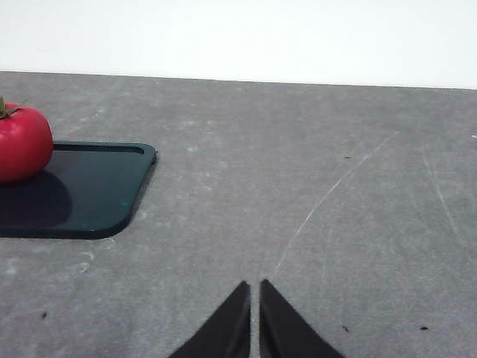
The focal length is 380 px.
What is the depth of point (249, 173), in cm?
41.5
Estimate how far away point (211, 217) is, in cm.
34.5
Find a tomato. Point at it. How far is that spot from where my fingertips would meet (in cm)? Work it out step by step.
Where the fingertips would meet: pixel (255, 293), depth ≈ 12.3 cm
Tomato: pixel (12, 144), depth ≈ 33.3 cm
Ahead = object depth - fingertip depth = 33.3 - 12.3 = 21.0 cm
Right of the fingertips ≈ -21.0 cm
Down from the fingertips ≈ -8.0 cm
Straight-line distance = sqrt(ahead^2 + right^2 + down^2) = sqrt(21.0^2 + (-21.0)^2 + (-8.0)^2) = 30.8 cm
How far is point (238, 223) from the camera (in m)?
0.340
